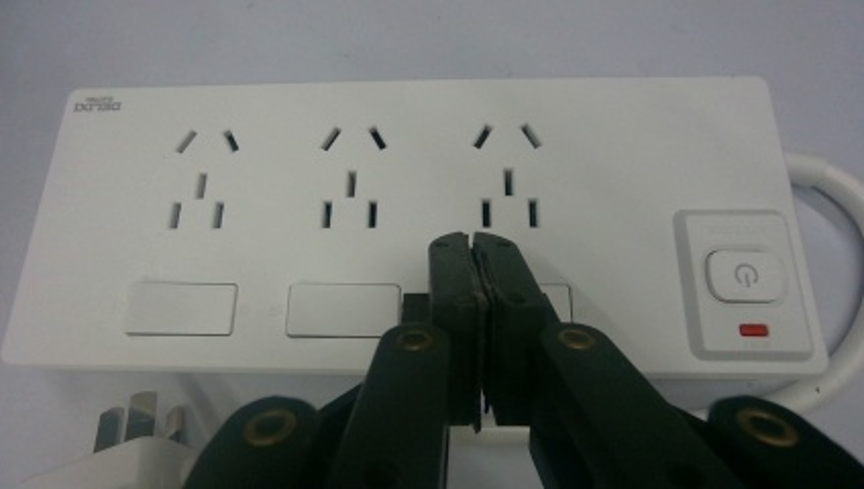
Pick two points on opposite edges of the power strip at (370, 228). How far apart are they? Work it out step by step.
Physical size: about 21.2 cm
Edges: (33, 228), (797, 228)
Size in the image = 797 - 33 = 764 px
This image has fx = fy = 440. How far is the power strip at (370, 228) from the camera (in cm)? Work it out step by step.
Distance = focal length * physical size / size in the image = 440 * 21.2 / 764 = 12.2 cm
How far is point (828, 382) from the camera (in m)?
0.12
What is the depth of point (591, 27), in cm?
16.6
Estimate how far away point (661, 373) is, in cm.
10.8
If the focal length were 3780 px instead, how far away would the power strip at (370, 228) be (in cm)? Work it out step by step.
Distance = focal length * physical size / size in the image = 3780 * 21.2 / 764 = 104.9 cm
